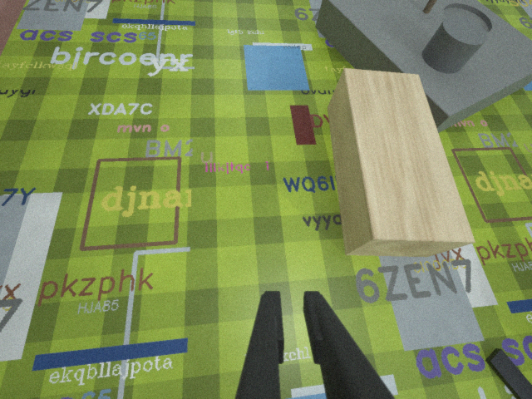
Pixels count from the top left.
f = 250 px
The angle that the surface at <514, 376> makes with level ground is 0 deg.
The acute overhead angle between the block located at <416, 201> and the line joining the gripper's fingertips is 90 deg.
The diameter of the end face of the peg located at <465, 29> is 3.8 centimeters.
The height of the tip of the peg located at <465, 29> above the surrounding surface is 2.7 centimeters.
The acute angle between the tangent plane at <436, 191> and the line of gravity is 90 deg.
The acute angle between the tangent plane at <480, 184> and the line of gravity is 90 deg.
